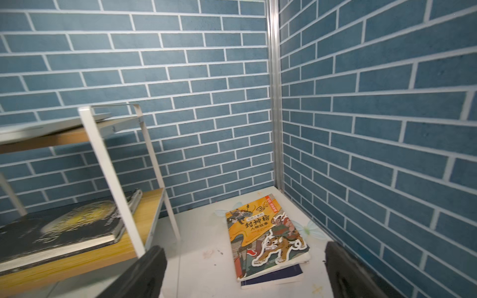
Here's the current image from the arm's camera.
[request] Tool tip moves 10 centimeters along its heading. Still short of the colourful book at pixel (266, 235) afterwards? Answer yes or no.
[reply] Yes.
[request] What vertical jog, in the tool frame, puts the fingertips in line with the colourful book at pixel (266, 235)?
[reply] Down 29.8 centimeters.
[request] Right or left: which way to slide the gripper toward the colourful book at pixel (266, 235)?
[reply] Right.
